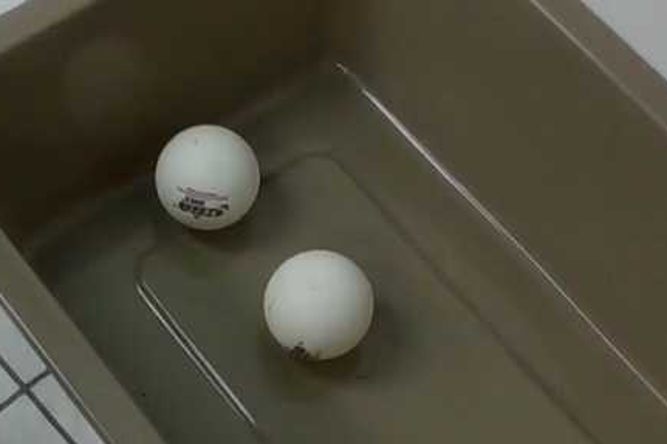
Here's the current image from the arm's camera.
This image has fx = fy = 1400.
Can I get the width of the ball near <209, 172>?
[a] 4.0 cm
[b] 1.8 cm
[a] 4.0 cm
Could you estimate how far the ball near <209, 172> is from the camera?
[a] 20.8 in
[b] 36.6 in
[a] 20.8 in
